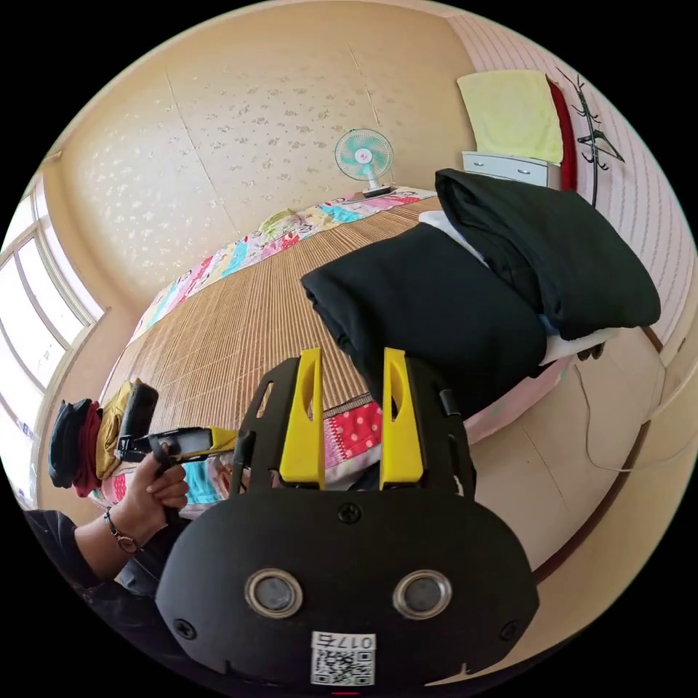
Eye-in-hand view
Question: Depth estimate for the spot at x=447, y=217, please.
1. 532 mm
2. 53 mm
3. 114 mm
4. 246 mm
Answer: 4

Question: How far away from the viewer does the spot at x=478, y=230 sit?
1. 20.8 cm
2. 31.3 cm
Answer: 1

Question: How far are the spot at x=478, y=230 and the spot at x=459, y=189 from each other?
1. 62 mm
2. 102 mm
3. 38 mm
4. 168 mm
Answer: 2

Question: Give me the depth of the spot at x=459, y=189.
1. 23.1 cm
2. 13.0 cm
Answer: 1

